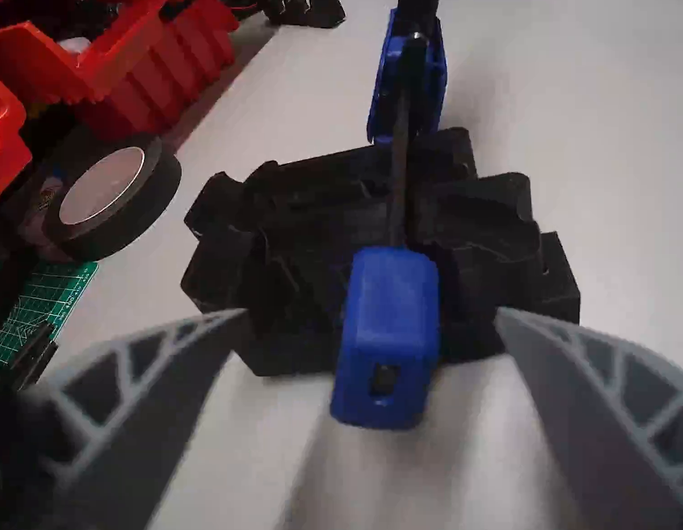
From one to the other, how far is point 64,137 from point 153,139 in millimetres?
246

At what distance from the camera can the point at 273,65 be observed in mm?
391

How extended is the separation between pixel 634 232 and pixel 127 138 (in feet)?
1.20

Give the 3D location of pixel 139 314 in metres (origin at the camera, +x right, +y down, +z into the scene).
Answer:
(-0.117, 0.031, 0.259)

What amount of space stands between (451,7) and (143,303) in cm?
33.0

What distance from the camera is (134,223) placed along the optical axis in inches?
11.91

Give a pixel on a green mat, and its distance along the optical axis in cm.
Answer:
(42, 299), 30.8 cm

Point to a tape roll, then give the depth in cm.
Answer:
(111, 198), 30.5 cm

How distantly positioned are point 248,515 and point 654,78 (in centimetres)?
29.3

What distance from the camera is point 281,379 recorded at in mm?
200

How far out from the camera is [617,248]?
0.17 meters

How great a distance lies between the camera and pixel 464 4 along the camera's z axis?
1.098 ft

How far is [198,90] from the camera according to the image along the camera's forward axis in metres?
0.41

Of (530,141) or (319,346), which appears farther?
(530,141)

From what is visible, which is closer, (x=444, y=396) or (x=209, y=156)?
(x=444, y=396)

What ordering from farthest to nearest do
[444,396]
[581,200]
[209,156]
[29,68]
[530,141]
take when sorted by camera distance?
[209,156]
[29,68]
[530,141]
[581,200]
[444,396]

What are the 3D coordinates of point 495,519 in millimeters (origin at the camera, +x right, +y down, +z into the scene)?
(49, 83, 140)

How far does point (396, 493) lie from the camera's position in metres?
0.16

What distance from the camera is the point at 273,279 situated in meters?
0.17
